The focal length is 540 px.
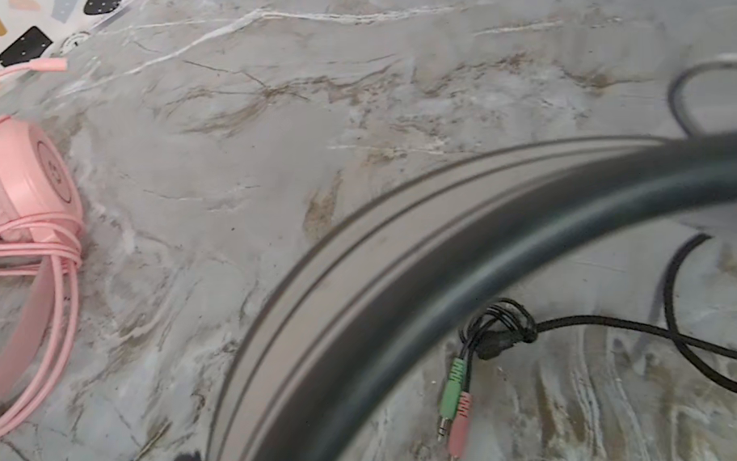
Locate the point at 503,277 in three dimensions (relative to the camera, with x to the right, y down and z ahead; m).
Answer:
(0.013, 0.004, 0.064)

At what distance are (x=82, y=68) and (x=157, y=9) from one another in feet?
0.326

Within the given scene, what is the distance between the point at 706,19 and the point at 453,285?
0.515 meters

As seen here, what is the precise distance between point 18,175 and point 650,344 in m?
0.412

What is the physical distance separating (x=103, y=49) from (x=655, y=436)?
0.523 meters

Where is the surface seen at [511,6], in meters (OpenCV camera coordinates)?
(0.118, -0.182, 0.503)

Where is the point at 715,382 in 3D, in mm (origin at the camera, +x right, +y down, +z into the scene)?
(184, 76, 369)

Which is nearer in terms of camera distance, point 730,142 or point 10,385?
point 730,142

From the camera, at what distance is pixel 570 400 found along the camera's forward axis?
36.4cm

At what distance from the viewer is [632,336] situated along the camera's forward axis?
0.381m

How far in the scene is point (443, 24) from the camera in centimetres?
49.7

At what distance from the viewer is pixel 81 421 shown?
1.150 feet

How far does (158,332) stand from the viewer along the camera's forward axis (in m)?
0.377

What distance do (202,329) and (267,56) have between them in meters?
0.245

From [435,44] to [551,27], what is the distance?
0.091 metres

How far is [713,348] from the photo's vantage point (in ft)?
1.237

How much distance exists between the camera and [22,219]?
0.332 metres

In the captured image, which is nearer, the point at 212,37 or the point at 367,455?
the point at 367,455

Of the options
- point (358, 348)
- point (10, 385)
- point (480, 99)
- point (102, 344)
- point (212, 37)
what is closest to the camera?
point (358, 348)

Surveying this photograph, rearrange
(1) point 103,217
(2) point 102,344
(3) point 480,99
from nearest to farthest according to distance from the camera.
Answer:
(2) point 102,344 < (1) point 103,217 < (3) point 480,99

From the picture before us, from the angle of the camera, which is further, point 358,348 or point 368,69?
point 368,69

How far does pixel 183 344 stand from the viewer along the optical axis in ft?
1.226

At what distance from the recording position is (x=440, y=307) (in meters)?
0.062
